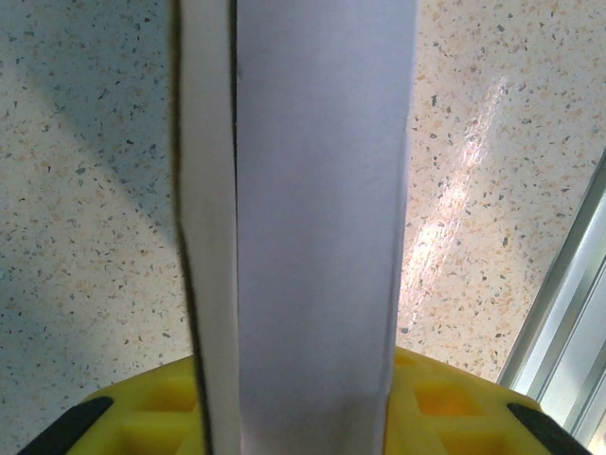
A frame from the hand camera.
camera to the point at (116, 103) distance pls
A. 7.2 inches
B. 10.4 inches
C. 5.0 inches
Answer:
A
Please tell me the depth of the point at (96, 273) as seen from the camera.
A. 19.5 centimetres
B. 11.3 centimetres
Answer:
A
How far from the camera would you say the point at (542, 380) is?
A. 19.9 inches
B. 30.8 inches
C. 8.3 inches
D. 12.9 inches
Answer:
C
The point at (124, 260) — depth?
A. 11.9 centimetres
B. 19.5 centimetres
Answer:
B
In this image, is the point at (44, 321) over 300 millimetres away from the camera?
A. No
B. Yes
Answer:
A
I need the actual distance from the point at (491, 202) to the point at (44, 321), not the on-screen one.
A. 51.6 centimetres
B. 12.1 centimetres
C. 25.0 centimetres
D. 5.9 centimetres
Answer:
C
